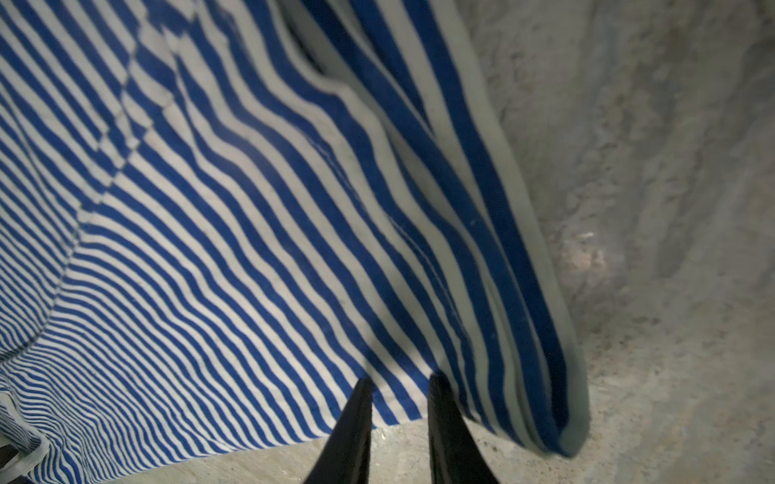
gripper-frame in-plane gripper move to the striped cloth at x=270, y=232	Left: 4 cm, up: 5 cm.
